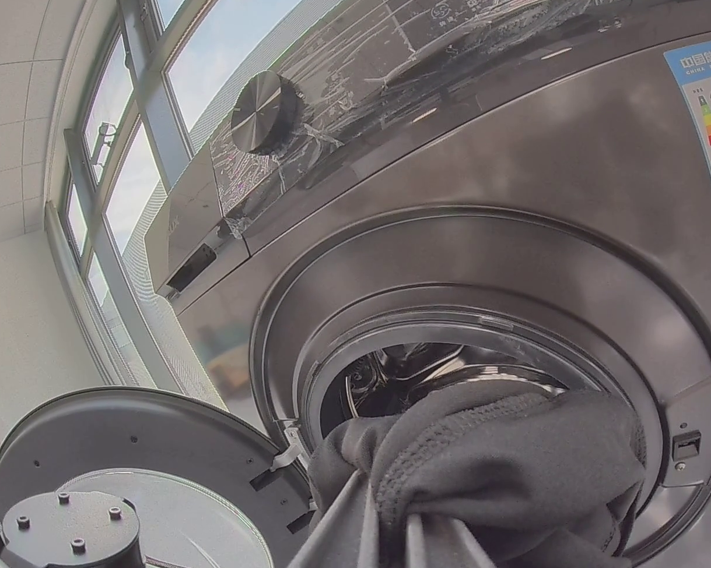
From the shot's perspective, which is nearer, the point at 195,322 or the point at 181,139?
the point at 195,322

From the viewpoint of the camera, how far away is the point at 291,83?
0.626 feet

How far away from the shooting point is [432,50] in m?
0.135

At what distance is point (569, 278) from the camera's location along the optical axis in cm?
14.7

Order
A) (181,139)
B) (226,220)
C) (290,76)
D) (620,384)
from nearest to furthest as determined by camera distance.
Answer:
(620,384) → (290,76) → (226,220) → (181,139)

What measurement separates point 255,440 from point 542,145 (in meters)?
0.375

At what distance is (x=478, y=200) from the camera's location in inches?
6.19

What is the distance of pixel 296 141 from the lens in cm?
19.4

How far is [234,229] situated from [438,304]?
0.181 m

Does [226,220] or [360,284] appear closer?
[360,284]

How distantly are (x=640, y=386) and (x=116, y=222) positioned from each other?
9.320 ft

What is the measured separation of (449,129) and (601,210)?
3.59 inches

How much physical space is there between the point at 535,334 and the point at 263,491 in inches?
13.04

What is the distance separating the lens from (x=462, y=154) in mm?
152

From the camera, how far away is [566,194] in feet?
0.433

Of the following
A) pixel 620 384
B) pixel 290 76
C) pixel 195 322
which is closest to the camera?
pixel 620 384

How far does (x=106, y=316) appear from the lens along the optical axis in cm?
271.4

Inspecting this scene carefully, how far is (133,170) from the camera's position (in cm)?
167.5

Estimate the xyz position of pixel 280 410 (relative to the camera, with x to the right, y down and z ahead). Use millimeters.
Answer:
(-90, 147, 334)

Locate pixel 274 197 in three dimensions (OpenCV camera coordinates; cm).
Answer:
(-6.1, -6.5, 22.3)

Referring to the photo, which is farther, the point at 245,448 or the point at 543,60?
the point at 245,448

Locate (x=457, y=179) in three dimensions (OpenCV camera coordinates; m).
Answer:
(0.056, -0.059, 0.159)

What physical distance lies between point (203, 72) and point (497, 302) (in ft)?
5.208
